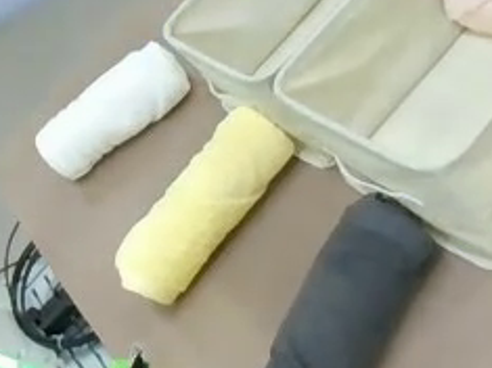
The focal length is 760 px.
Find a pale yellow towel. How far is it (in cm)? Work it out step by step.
Position in the image: (225, 180)
Edge pixels: (171, 183), (230, 231)
Apparent size = sqrt((230 - 171)**2 + (231 - 183)**2) = 76 px
Actual size ~ 7.5 cm
Distance from the camera = focal length * actual size / apparent size = 760 * 7.5 / 76 = 75.0 cm
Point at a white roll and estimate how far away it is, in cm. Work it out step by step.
Position in the image: (141, 88)
Edge pixels: (90, 84), (132, 136)
Apparent size = sqrt((132 - 90)**2 + (136 - 84)**2) = 67 px
Actual size ~ 8.6 cm
Distance from the camera = focal length * actual size / apparent size = 760 * 8.6 / 67 = 97.6 cm
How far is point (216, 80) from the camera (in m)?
0.777
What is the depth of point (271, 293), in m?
0.713
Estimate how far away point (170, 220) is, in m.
0.734
